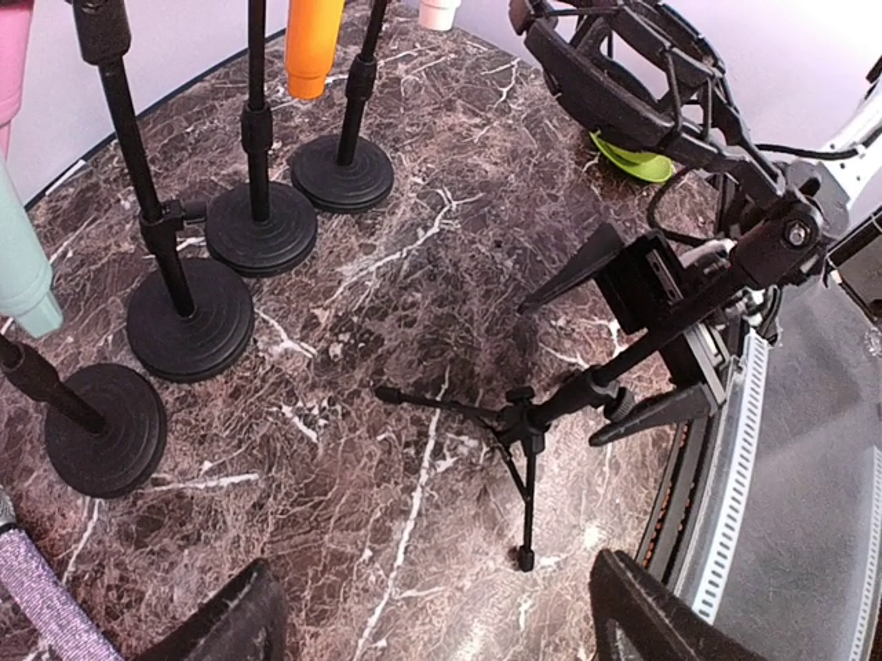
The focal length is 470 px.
- If the robot grabbed at the view's centre and missed the glittery microphone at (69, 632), which way should the next attempt move, right or left?
- left
- If the robot grabbed at the view's centre and missed the glittery microphone, on which side of the glittery microphone did that attempt land, left or right?
- right
